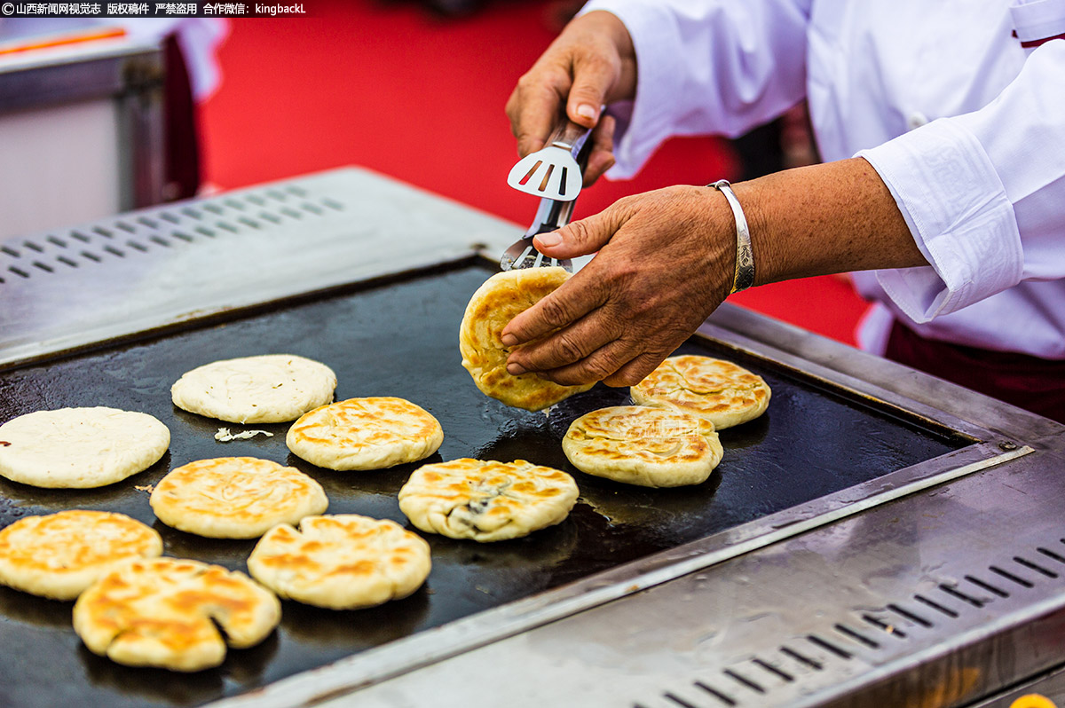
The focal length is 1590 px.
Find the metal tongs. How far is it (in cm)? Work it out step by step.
Location: (553, 191)
Edge pixels: (524, 267), (571, 122)
Apparent span = sqrt((571 - 524)**2 + (267 - 122)**2) = 152 px
Physical span ~ 10.3 cm
Depth = focal length * physical span / apparent span = 1590 * 10.3 / 152 = 107.7 cm
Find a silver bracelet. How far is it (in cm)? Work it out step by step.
Location: (740, 240)
Edge pixels: (728, 180), (746, 287)
Apparent span = sqrt((746 - 728)**2 + (287 - 180)**2) = 109 px
Physical span ~ 6.6 cm
Depth = focal length * physical span / apparent span = 1590 * 6.6 / 109 = 96.3 cm
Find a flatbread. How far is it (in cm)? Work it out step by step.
Location: (174, 613)
Edge pixels: (74, 617), (280, 611)
Apparent span = sqrt((280 - 74)**2 + (617 - 611)**2) = 206 px
Physical span ~ 10.4 cm
Depth = focal length * physical span / apparent span = 1590 * 10.4 / 206 = 80.3 cm
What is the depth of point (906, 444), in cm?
99.5
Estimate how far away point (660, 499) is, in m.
0.938
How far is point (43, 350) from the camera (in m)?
1.079
